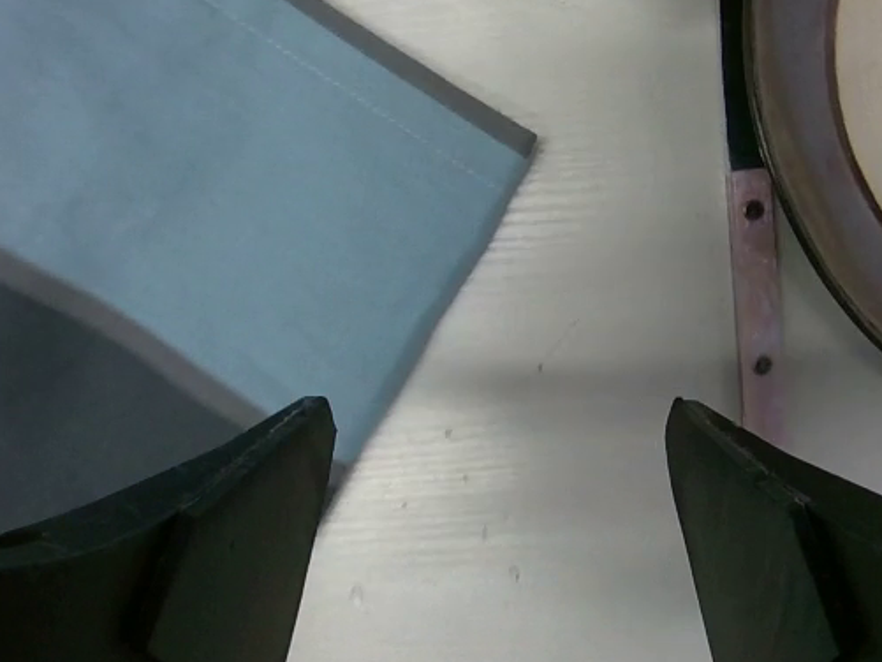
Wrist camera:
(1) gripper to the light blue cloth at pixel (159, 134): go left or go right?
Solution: Left.
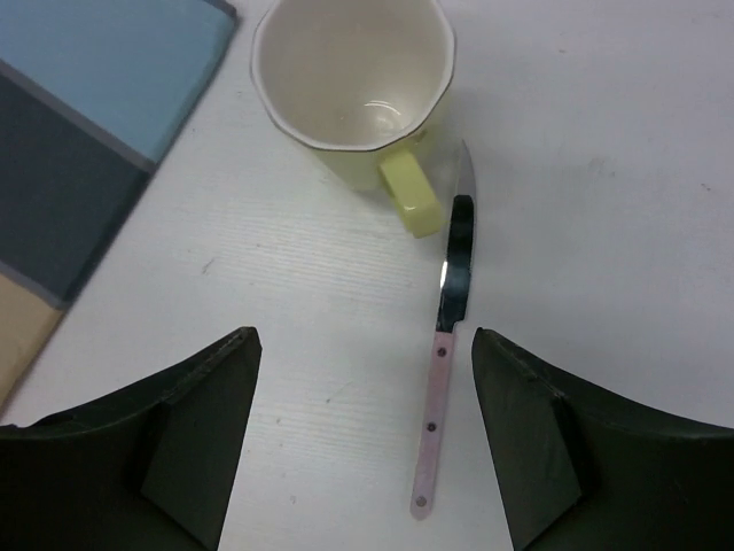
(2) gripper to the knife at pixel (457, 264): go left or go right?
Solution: Right.
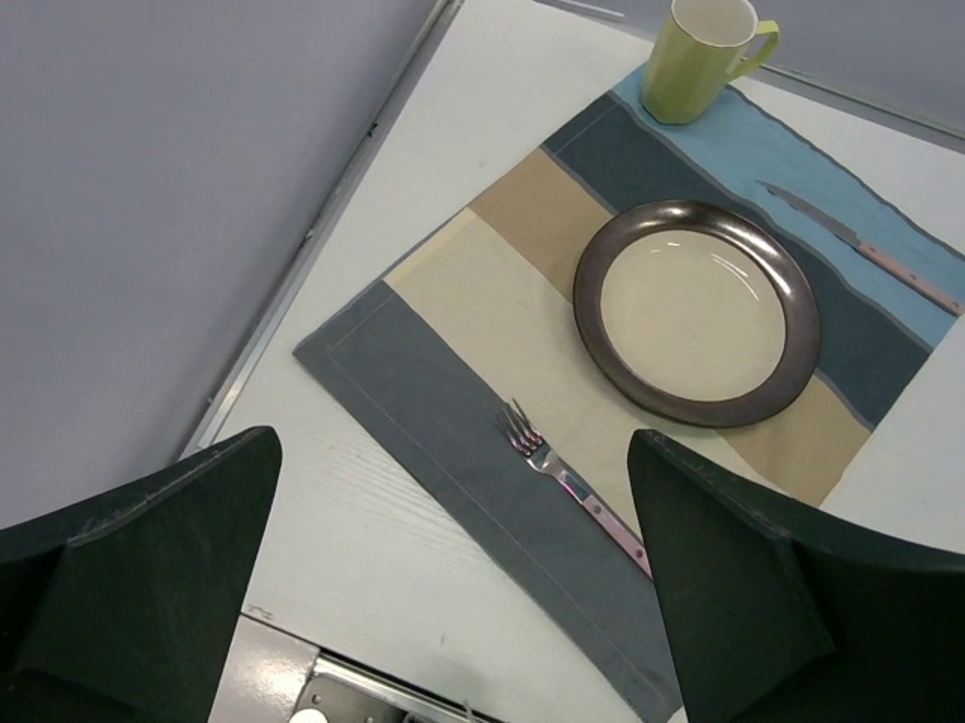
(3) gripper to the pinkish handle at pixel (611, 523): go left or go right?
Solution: Right.
